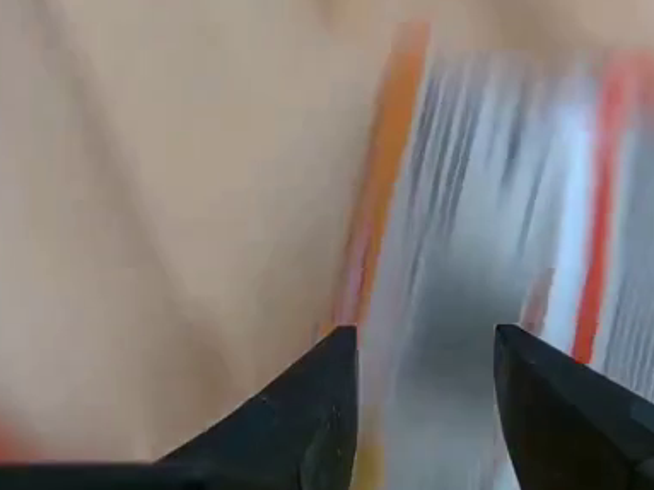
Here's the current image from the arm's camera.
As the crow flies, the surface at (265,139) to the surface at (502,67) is 7.8cm.
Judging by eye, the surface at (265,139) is 17.0cm from the camera.
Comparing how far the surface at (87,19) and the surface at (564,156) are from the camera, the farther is the surface at (87,19).
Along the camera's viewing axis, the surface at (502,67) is 17.2cm out.
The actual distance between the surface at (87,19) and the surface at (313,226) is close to 9.2cm.
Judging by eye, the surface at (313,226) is 16.7cm from the camera.
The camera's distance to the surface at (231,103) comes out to 17.1cm.
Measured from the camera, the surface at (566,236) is 12.5cm away.
